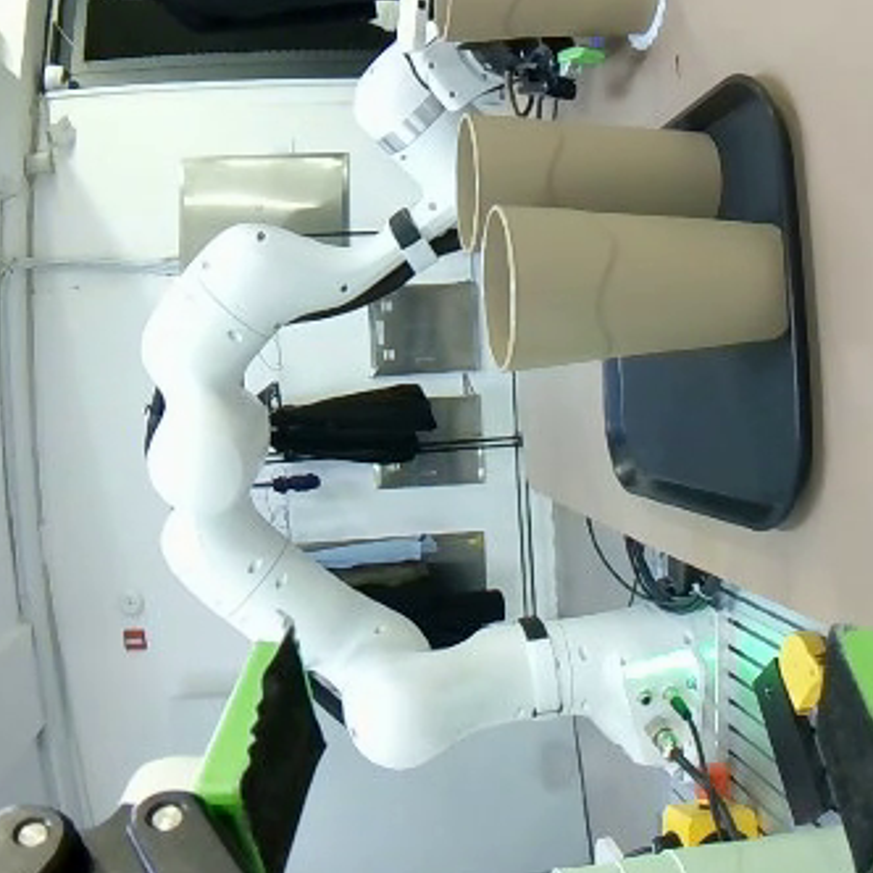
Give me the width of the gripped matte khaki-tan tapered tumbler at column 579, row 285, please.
7.0 centimetres

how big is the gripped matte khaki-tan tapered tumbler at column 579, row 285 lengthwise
16.8 centimetres

